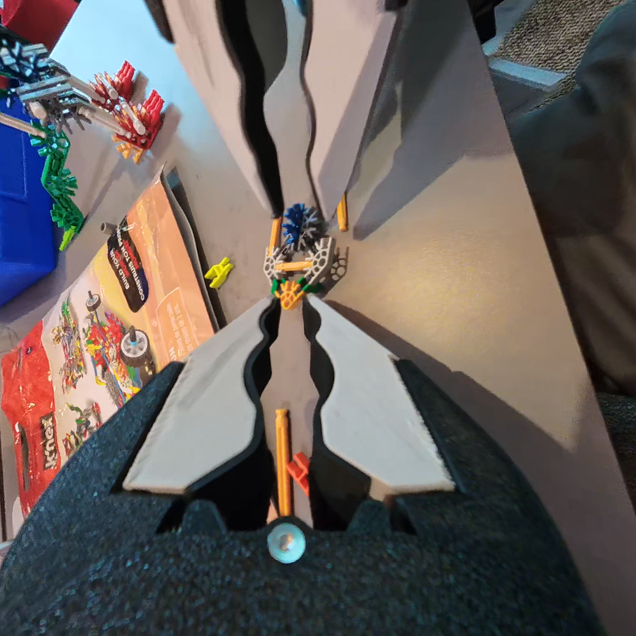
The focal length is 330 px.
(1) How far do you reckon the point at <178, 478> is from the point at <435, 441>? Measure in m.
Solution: Roughly 0.055 m.
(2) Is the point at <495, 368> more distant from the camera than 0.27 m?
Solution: No.
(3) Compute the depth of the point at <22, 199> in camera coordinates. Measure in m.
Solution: Roughly 0.287 m.
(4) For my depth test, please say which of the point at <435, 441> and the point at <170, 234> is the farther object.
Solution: The point at <170, 234>.
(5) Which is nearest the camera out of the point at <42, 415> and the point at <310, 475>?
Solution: The point at <310, 475>.
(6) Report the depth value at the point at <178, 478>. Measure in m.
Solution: Roughly 0.061 m.
